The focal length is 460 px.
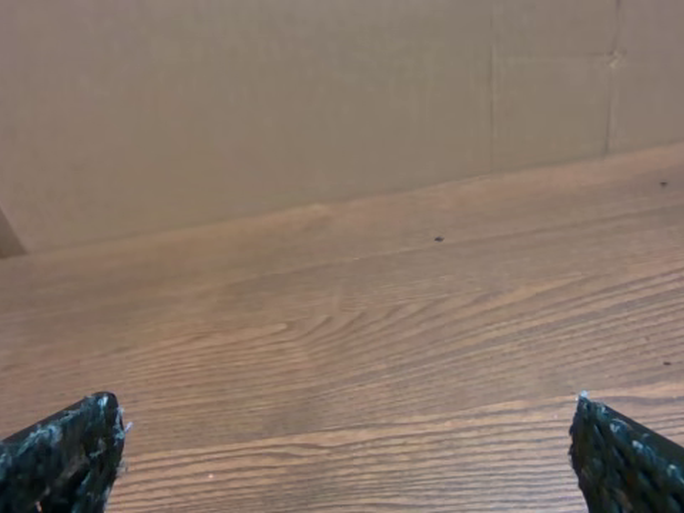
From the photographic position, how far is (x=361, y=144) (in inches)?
23.27

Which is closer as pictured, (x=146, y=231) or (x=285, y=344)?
(x=285, y=344)

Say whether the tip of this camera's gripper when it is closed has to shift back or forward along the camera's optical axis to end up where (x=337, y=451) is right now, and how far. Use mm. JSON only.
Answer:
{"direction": "forward", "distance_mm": 189}

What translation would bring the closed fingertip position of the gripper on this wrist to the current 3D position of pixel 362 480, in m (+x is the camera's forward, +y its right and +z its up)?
(0.168, 0.010, -0.094)

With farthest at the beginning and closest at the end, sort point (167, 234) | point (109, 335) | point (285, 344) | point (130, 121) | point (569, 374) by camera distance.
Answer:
point (167, 234)
point (130, 121)
point (109, 335)
point (285, 344)
point (569, 374)

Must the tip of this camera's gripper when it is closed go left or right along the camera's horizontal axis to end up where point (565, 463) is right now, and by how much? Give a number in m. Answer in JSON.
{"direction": "right", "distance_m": 0.120}

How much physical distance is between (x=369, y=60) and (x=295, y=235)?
0.734 feet

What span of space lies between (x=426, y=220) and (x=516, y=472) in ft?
1.049

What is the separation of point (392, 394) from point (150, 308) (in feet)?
0.927

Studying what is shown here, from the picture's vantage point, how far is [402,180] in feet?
2.008

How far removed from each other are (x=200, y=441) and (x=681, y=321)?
344 millimetres

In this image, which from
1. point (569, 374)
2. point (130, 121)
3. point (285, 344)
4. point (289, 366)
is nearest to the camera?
point (569, 374)

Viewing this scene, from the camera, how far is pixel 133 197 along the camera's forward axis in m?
0.631

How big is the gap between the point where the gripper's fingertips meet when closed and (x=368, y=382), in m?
0.241

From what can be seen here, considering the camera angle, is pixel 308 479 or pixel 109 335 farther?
pixel 109 335

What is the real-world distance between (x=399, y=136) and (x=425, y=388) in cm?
36.4

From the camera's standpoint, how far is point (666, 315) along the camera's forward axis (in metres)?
0.325

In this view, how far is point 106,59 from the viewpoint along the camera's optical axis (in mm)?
548

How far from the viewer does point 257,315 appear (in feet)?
1.401

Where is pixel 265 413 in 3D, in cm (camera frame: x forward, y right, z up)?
(32.1, -5.3, -10.9)

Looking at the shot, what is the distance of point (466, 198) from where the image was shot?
0.553 metres

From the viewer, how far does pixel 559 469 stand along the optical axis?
245 millimetres

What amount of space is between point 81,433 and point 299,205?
55.6 centimetres

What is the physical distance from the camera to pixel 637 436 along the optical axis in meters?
0.075

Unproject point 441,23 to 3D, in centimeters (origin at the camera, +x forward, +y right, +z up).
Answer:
(52.3, 11.3, 26.6)

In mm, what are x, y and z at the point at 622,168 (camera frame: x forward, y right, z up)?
(540, 334, 105)

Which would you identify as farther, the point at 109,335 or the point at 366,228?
the point at 366,228
